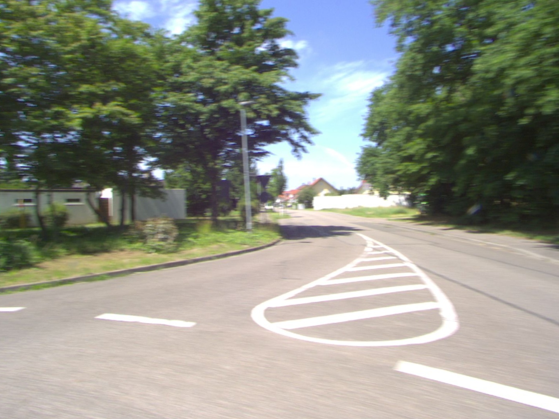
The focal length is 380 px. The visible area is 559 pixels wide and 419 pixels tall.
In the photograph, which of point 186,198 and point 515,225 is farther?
point 186,198

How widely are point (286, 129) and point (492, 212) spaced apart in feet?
36.0

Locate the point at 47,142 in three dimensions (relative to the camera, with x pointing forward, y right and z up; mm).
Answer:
(11879, -7379, 2058)

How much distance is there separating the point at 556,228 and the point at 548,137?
4231 mm

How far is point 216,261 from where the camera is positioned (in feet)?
33.7

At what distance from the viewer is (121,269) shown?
866cm

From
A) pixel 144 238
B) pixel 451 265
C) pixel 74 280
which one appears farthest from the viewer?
pixel 144 238

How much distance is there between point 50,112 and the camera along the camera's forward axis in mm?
11080

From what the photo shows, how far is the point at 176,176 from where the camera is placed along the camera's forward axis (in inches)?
1452

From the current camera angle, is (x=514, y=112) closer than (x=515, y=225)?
Yes

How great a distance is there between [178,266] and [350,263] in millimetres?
4387

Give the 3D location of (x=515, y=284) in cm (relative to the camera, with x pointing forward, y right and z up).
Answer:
(723, 434, -132)

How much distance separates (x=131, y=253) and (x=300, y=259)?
469cm

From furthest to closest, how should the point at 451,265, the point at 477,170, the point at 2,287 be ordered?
the point at 477,170 > the point at 451,265 > the point at 2,287

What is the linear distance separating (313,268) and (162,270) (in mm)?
3563

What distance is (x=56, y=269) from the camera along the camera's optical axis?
7899 millimetres

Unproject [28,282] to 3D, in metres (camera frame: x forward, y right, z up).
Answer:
(7.29, -4.91, -1.37)

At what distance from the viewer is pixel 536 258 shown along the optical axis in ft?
35.0

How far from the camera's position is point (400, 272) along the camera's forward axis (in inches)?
326

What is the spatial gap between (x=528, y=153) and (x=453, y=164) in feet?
13.7

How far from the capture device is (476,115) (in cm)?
1619

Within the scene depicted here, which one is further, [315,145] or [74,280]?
[315,145]

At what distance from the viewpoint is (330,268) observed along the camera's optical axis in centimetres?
885
